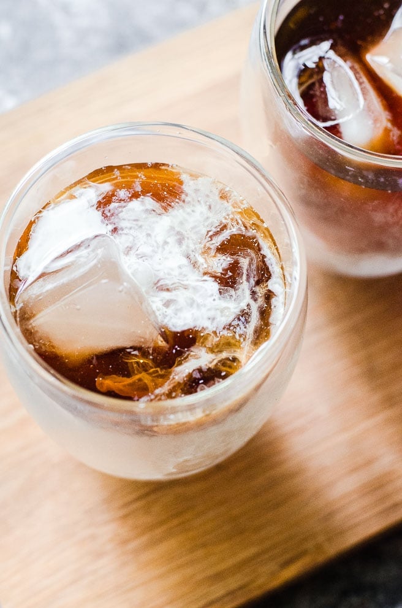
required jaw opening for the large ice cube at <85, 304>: 0.034 m
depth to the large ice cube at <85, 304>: 0.270 m
